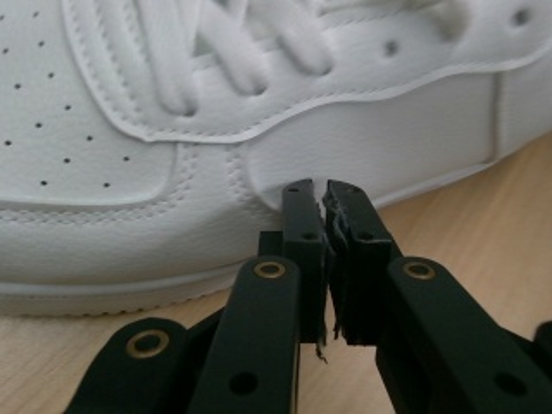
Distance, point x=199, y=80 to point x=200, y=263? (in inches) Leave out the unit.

2.2

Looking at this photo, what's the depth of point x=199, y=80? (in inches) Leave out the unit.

4.1

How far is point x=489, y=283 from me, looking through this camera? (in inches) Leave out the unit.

7.1

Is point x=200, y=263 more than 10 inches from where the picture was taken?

No

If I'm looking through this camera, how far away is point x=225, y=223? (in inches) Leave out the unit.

4.7

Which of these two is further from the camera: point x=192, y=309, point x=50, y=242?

point x=192, y=309

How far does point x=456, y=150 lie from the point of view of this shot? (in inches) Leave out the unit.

5.9

